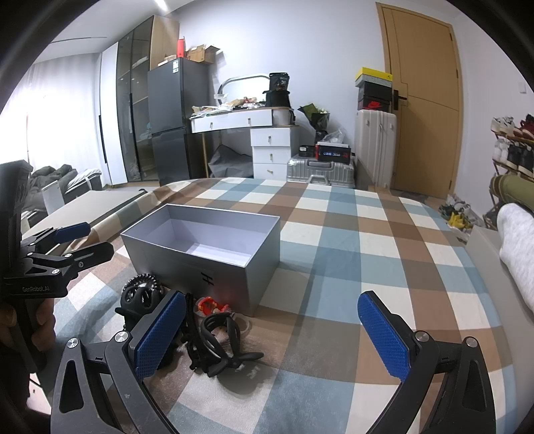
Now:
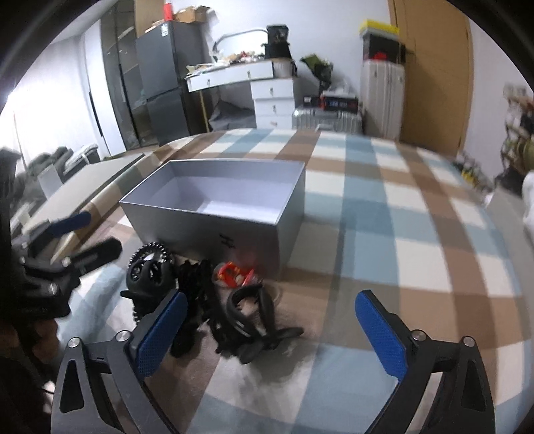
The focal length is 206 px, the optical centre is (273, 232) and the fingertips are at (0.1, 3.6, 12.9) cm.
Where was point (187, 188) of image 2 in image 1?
[180, 230]
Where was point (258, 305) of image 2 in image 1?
[228, 334]
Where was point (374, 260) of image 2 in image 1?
[339, 302]
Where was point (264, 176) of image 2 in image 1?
[244, 226]
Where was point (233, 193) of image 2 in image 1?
[218, 239]
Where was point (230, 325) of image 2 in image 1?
[204, 347]
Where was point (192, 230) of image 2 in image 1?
[180, 267]
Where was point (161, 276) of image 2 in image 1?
[151, 302]
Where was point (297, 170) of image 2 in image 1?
[272, 223]
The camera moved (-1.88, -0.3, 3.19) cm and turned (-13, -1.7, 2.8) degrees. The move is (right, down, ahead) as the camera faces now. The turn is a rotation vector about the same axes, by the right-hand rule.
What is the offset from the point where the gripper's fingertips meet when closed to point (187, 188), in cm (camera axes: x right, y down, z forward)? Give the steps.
Same point in image 1: (180, 230)
Lens distortion: small
Without the rotation = (180, 230) rotated by (13, 1.7, -2.8) degrees = (184, 187)
Disparity in x = 184 - 187 = -3 px, too small to triangulate
Depth by eye: about 26.2 cm
Right of the camera: about -11.8 cm
Down from the camera: about -6.0 cm
From the fingertips = (right, down, depth) - fingertips = (-11.8, -6.0, 26.2) - (0.1, 3.6, 12.9) = (-11.9, -9.6, 13.3) cm
Would closing now pinch that exact spot? no
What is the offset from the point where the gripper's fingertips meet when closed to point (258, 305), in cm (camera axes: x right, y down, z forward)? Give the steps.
Same point in image 1: (228, 334)
Lens distortion: too large to triangulate
Depth by eye: about 15.7 cm
Right of the camera: about -1.2 cm
Down from the camera: about 5.9 cm
From the fingertips = (right, down, depth) - fingertips = (-1.2, 5.9, 15.7) - (0.1, 3.6, 12.9) = (-1.3, 2.3, 2.8) cm
Would closing now pinch that exact spot? no
